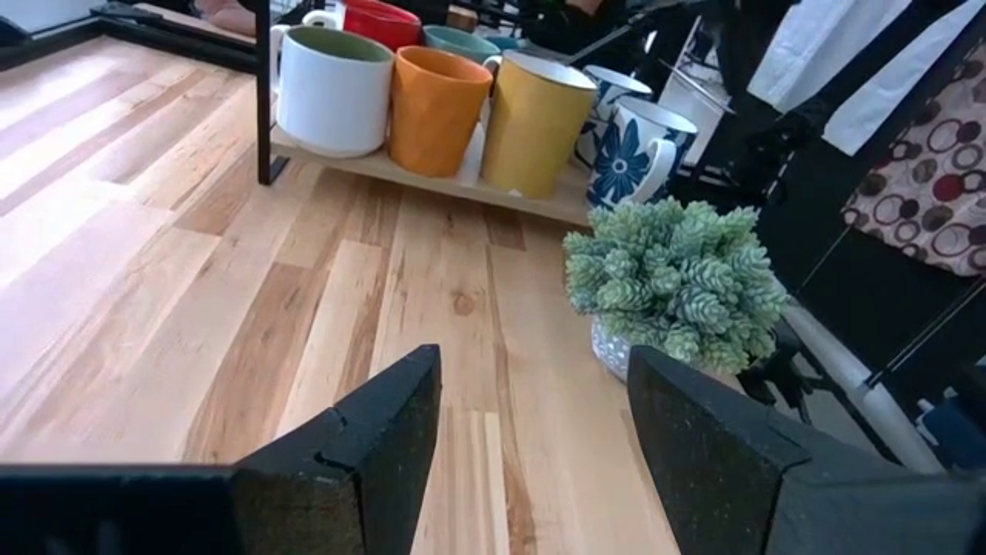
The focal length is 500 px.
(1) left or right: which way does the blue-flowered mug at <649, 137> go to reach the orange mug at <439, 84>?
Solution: Left
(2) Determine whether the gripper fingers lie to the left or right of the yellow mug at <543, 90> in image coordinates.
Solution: Left
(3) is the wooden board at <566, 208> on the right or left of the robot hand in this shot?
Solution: Right
